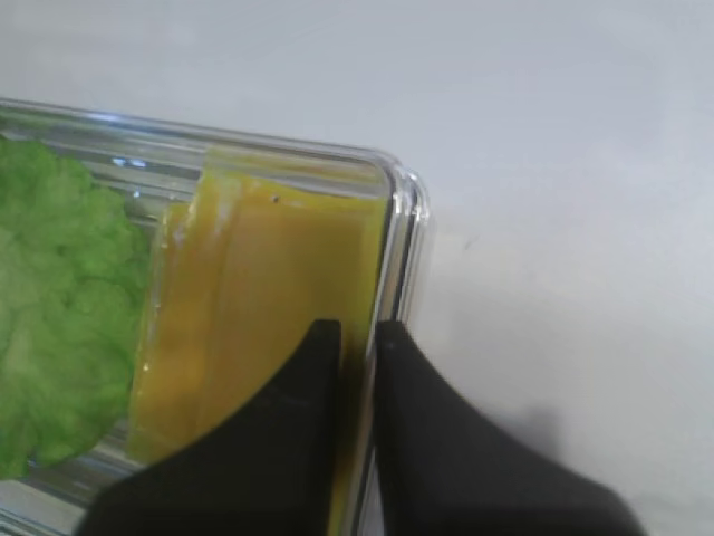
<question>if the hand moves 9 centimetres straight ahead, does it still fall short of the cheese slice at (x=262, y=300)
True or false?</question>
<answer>false</answer>
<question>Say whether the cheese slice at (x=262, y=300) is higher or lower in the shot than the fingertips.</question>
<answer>In the shot, the cheese slice at (x=262, y=300) appears higher than the fingertips.</answer>
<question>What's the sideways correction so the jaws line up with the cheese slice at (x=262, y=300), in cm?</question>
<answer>Maybe 2.8 centimetres left.</answer>
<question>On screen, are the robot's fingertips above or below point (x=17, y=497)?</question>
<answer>In the image, the robot's fingertips are above point (x=17, y=497).</answer>
